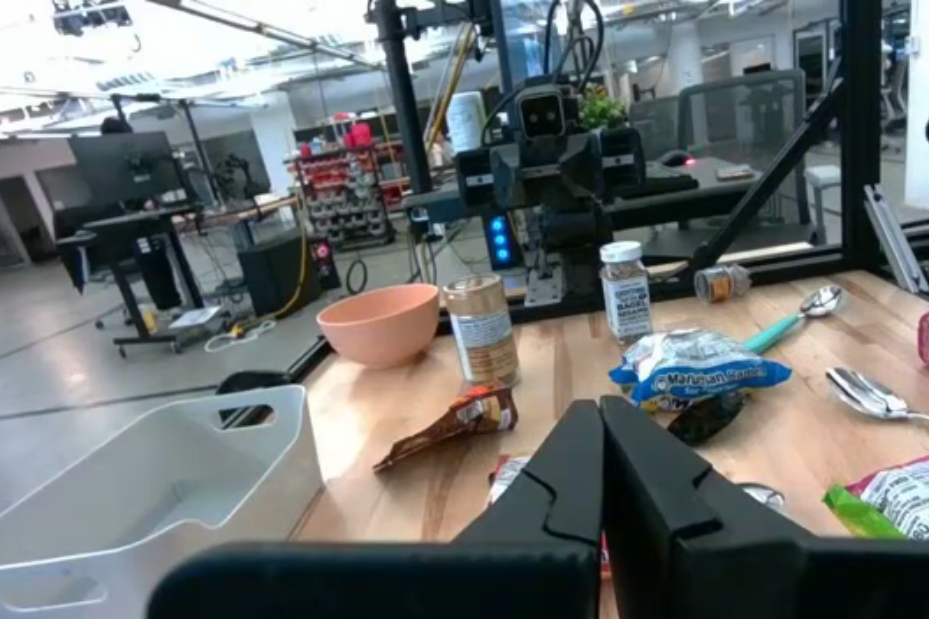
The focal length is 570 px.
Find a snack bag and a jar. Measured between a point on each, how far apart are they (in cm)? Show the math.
Snack bag: pixel (685, 366), depth ≈ 44.3 cm
Jar: pixel (621, 273), depth ≈ 61.1 cm
Difference in the image plane ≈ 9.1 cm
Depth difference = 61.1 - 44.3 = 16.8 cm
Straight-line distance = sqrt(difference in the image plane^2 + depth difference^2) = sqrt(9.1^2 + 16.8^2) = 19.1 cm
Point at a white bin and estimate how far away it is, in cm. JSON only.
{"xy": [189, 486], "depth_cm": 47.4}
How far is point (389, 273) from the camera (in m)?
4.786
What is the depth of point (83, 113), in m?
4.660
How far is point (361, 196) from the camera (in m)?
5.309
